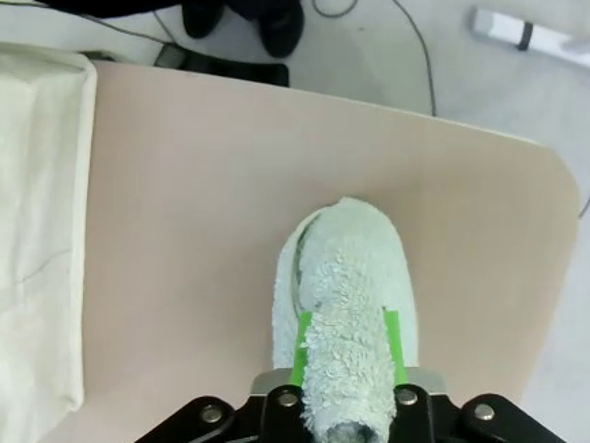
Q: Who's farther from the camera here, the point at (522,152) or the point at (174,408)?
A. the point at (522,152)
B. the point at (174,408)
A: B
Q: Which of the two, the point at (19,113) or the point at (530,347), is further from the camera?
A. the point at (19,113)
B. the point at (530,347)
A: B
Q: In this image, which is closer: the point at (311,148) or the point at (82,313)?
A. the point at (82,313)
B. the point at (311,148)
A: B
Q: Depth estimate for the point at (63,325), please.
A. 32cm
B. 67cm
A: A
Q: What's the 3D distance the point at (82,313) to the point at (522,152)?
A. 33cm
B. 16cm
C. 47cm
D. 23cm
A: A
